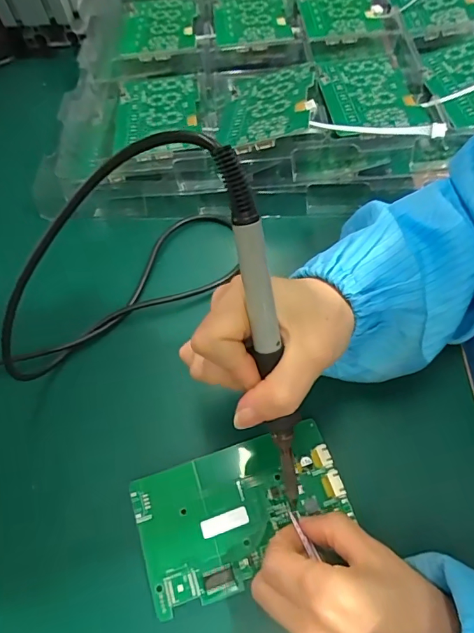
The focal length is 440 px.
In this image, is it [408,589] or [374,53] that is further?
[374,53]

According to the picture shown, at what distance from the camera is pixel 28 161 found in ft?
1.471

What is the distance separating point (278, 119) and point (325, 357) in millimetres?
239

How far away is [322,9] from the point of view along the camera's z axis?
50.4 cm

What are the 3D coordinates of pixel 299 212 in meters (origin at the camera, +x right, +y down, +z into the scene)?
(0.056, -0.094, 0.399)

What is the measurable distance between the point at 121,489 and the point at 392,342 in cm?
20.1

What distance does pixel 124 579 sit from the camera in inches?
10.42

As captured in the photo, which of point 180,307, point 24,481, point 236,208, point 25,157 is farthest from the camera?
point 25,157

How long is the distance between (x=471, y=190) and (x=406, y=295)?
113 mm

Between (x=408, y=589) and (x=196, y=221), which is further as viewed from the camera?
(x=196, y=221)

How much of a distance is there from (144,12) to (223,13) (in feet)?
0.323

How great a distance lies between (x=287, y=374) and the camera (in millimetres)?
209

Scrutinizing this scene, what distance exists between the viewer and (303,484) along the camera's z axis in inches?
11.17

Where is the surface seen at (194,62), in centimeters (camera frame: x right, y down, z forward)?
(-4.5, -26.9, 46.8)

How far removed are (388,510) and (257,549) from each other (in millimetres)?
111

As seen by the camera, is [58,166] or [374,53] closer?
[58,166]

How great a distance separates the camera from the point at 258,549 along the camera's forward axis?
0.877 feet

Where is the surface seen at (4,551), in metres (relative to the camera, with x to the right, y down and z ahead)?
(-0.148, 0.150, 0.276)

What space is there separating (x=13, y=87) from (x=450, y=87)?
485 millimetres

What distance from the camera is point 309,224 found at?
1.319 ft

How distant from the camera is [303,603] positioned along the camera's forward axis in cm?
20.9

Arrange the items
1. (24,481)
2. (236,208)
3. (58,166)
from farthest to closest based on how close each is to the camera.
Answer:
(58,166) > (24,481) > (236,208)

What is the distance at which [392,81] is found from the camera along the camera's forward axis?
42.8 cm
